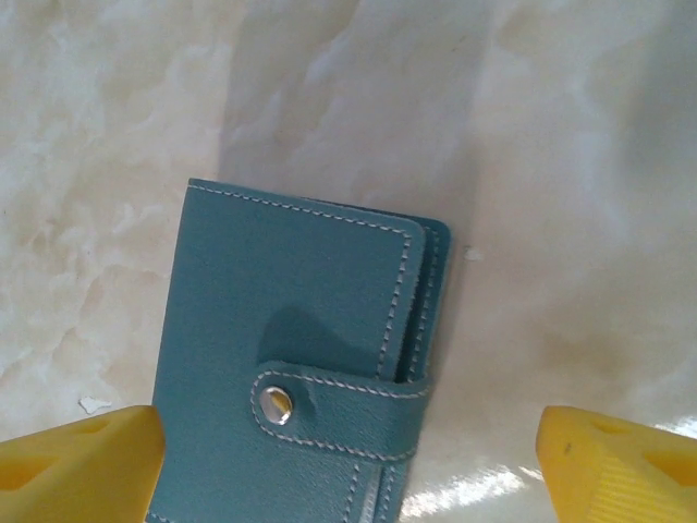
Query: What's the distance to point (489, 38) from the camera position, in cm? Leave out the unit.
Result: 11.0
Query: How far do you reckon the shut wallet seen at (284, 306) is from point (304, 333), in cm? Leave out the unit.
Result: 0.9
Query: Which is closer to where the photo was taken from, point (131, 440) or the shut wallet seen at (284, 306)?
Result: point (131, 440)
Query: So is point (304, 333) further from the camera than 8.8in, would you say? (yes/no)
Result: No
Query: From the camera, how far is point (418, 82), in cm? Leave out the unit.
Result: 11.7
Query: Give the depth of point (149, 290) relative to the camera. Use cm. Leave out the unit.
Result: 15.2
